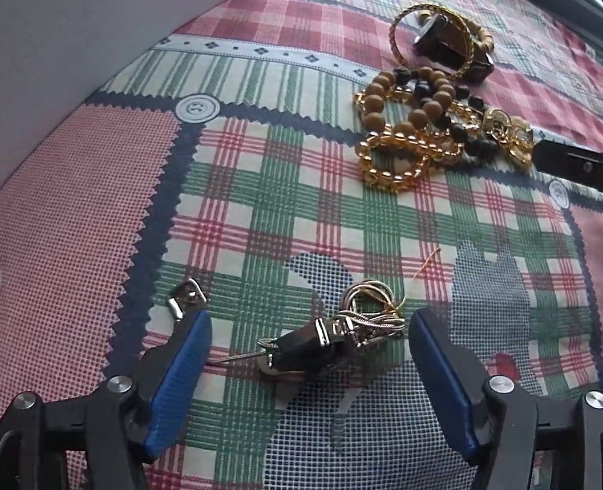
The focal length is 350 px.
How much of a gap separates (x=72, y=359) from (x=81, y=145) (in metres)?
0.100

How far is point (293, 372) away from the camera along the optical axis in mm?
121

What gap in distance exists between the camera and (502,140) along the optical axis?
19.9 cm

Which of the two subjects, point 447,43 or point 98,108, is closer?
point 98,108

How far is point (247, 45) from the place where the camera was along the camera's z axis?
19.8 cm

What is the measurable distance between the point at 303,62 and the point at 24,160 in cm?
17.2

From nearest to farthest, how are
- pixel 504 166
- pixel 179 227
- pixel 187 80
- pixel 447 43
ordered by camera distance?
1. pixel 179 227
2. pixel 187 80
3. pixel 504 166
4. pixel 447 43

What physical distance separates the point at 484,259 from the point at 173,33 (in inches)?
9.27

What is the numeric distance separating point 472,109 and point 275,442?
233mm

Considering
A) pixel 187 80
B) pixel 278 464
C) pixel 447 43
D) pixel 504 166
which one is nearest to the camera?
pixel 278 464

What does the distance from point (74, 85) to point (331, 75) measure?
15.0 centimetres

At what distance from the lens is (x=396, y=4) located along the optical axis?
0.928ft

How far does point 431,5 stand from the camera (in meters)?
0.206

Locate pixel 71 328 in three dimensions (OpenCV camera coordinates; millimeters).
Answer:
(-85, 32, 108)

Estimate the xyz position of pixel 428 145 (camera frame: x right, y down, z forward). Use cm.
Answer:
(6.7, -5.2, 17.2)

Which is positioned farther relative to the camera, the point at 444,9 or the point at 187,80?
the point at 444,9

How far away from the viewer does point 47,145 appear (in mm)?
138

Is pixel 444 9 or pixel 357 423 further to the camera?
pixel 444 9

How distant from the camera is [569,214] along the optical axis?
0.195 metres

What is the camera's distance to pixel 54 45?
0.112 meters

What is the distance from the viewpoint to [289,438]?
0.108 metres

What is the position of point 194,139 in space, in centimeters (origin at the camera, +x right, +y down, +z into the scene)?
(-5.1, -4.9, 15.6)
